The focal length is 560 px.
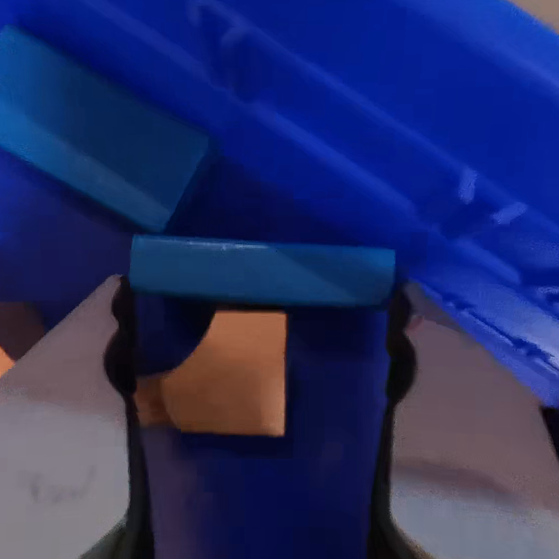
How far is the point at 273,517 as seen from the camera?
0.523 ft

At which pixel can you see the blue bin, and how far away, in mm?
(390, 12), 61 mm

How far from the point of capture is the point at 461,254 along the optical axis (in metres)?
0.112

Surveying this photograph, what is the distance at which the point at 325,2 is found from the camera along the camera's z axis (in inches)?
2.62

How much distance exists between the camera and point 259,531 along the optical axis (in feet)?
0.523

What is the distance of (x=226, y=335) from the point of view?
0.128 metres

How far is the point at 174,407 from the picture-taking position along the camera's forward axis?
0.420 feet

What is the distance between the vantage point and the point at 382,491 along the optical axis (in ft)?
0.242

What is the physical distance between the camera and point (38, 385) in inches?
3.62

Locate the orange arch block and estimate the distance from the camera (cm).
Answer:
(225, 378), 12.8 cm

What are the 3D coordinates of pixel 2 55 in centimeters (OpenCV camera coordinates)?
(-7.0, -5.5, 14.4)

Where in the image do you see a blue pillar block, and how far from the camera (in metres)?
[261,277], 0.130 metres
